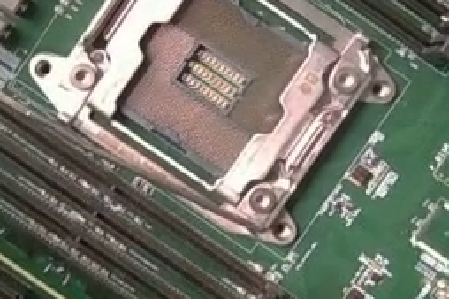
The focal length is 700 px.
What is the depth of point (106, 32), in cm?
22.3
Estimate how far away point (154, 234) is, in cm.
22.8
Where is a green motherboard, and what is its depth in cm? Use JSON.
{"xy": [419, 220], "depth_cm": 22.7}
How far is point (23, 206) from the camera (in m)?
0.23
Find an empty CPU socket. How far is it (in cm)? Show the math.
Position in the image: (207, 80)
Edge pixels: (102, 3), (320, 152)
Size in pixels = √((320 - 102)² + (152 - 3)²) = 264 px
Actual size ≈ 8.3 cm
Distance from the camera = focal length · actual size / size in pixels = 700 · 8.3 / 264 = 22.0 cm
